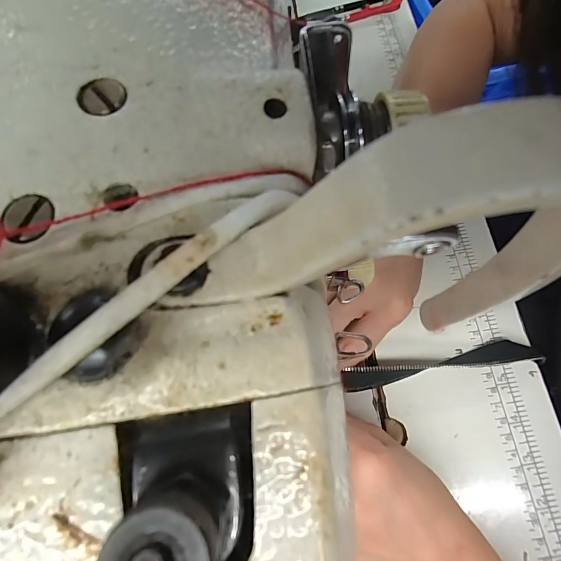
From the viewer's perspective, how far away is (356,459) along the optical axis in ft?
0.589

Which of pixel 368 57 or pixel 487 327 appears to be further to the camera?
pixel 368 57

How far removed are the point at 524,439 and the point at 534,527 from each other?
0.050 m

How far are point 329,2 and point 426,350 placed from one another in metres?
0.346

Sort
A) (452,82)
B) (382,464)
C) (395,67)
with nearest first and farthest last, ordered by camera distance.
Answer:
(382,464), (452,82), (395,67)

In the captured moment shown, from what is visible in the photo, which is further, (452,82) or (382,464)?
(452,82)

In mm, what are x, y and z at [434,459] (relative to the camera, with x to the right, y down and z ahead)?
(106, 121, 255)

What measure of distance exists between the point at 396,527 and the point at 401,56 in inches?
14.47

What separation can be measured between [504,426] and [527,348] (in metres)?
0.056

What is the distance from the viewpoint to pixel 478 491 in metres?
0.245

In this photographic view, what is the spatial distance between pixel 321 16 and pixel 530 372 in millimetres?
362

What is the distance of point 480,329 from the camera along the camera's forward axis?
0.266 m

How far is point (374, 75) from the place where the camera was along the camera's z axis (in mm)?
328

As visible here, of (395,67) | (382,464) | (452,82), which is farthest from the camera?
(395,67)

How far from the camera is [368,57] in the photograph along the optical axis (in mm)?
332

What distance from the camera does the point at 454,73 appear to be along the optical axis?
10.39 inches

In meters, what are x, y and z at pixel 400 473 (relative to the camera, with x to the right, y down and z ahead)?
(0.061, 0.096, 0.188)

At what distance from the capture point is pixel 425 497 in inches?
7.69

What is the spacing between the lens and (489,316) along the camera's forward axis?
0.876ft

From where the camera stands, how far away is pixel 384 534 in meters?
0.183

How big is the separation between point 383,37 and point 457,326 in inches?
11.02

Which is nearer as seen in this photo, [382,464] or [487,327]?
[382,464]

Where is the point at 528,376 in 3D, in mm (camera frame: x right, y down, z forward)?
(175, 67, 257)
